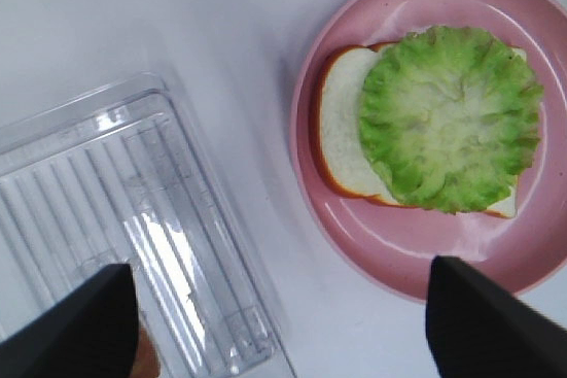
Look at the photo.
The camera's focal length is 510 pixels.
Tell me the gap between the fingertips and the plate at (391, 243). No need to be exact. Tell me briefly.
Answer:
226 mm, roughly.
